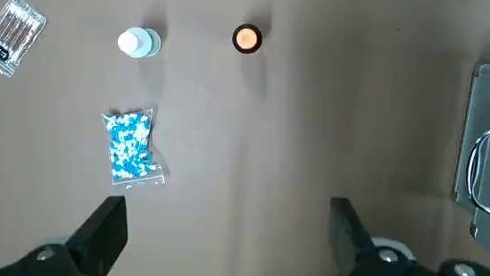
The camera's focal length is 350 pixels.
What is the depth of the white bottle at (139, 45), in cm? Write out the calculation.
Actual span ≈ 4.4 cm
Endpoints: (139, 28), (139, 57)
Apparent span = 57 − 28 = 29 px
Distance = focal length × actual span ÷ apparent span = 350 × 4.4 ÷ 29 = 53.1 cm
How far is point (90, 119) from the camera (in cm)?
61.1
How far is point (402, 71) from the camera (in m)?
0.591
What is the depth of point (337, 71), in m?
0.593
